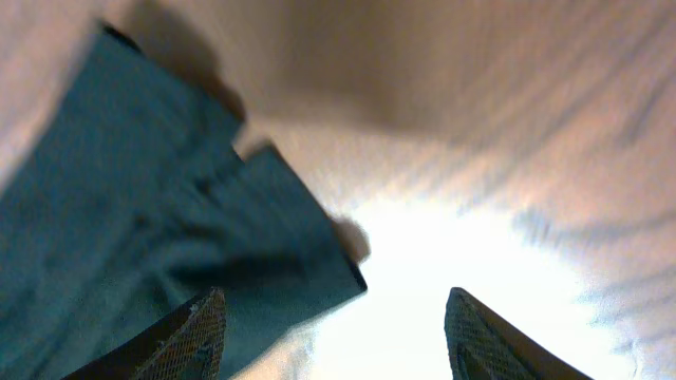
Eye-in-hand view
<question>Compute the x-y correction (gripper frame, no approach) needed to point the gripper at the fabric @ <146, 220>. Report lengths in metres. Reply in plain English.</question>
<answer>Shift 0.106m left and 0.025m down.</answer>
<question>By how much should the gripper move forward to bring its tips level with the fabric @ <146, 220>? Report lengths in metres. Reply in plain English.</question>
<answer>The fabric @ <146, 220> is 0.094m ahead.</answer>
